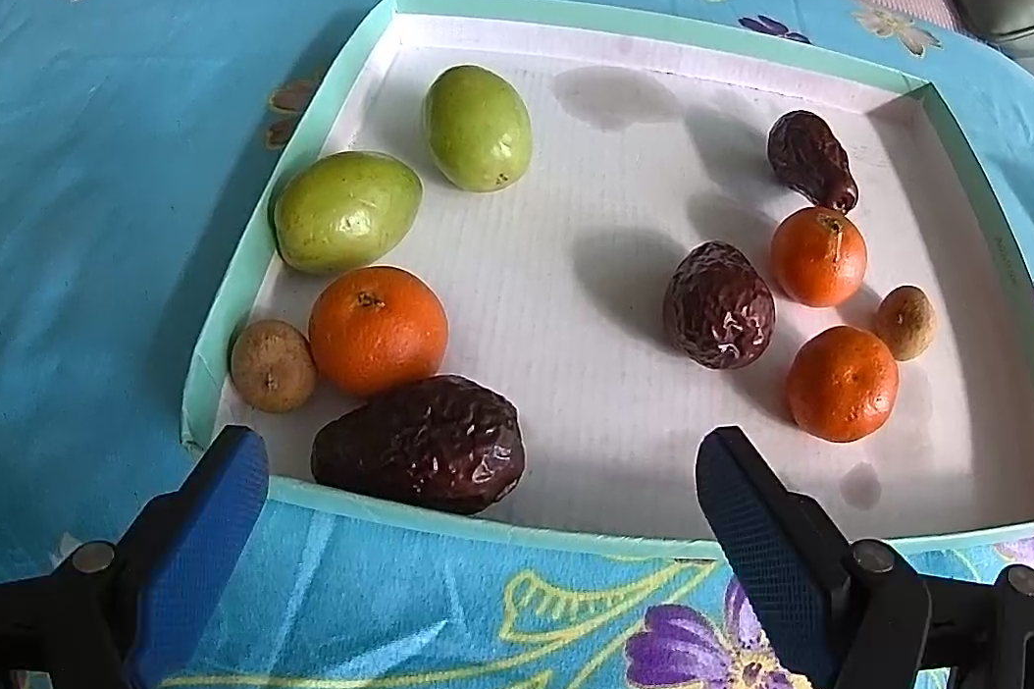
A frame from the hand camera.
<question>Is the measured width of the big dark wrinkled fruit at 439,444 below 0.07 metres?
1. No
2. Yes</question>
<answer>2.</answer>
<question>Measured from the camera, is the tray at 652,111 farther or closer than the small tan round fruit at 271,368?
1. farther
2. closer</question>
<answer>1.</answer>
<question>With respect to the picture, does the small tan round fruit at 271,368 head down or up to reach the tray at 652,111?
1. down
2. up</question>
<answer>2.</answer>
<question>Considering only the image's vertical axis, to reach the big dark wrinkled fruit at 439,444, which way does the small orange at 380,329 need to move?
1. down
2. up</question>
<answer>1.</answer>
